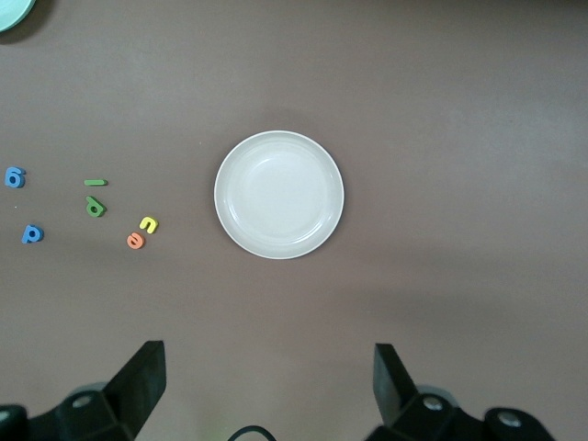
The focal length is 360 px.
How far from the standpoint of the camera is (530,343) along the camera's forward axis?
60.8 centimetres

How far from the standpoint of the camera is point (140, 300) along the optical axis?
61.0 cm

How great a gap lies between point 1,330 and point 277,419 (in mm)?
518

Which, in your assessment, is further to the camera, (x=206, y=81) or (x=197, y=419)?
(x=197, y=419)

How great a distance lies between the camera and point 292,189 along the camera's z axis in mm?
564

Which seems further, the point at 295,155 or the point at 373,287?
the point at 373,287

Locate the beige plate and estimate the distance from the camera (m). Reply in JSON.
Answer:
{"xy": [278, 193], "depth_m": 0.566}

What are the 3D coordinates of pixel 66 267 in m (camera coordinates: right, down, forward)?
(-0.392, 0.078, 0.601)

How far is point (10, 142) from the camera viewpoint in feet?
1.85

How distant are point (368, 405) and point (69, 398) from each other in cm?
63.5

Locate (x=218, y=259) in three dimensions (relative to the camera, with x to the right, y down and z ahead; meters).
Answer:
(-0.130, 0.063, 0.594)

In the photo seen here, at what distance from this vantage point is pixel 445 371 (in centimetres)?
62.1

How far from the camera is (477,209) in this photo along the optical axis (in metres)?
0.57

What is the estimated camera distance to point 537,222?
1.875 feet

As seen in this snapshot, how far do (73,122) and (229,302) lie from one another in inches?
15.00

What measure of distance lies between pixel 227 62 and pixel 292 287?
0.37 m

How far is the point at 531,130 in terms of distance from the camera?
545mm
